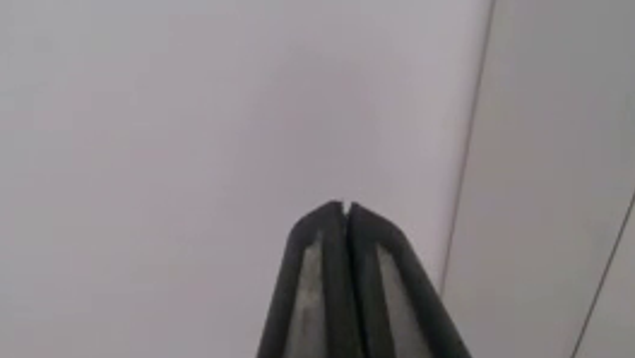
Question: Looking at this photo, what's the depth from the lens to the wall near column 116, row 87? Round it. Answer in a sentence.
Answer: It's roughly 75 cm from the lens.

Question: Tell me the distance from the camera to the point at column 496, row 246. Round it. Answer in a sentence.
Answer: The camera is 71 cm from the point at column 496, row 246.

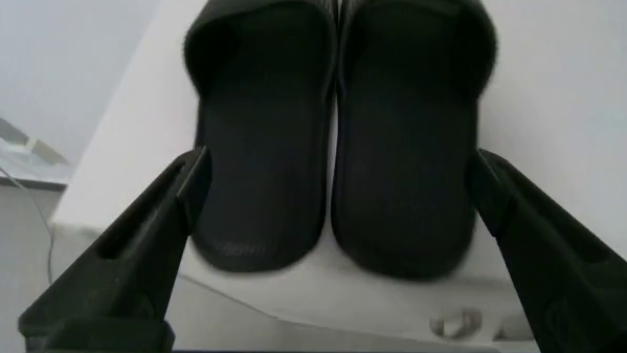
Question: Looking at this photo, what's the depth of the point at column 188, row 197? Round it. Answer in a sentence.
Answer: It's roughly 11 cm from the lens.

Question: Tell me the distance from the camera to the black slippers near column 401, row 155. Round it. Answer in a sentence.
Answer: The camera is 21 cm from the black slippers near column 401, row 155.

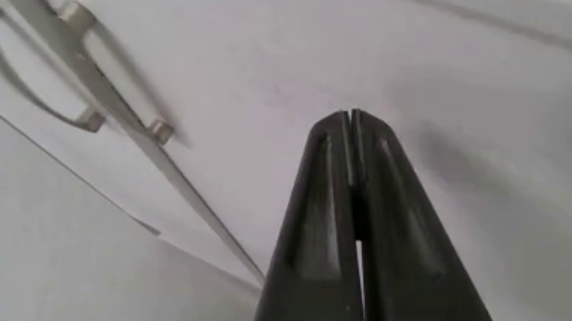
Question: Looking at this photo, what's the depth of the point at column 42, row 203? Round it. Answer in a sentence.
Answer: It's roughly 108 cm from the lens.

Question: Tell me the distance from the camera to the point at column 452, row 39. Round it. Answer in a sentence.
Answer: The camera is 13 cm from the point at column 452, row 39.

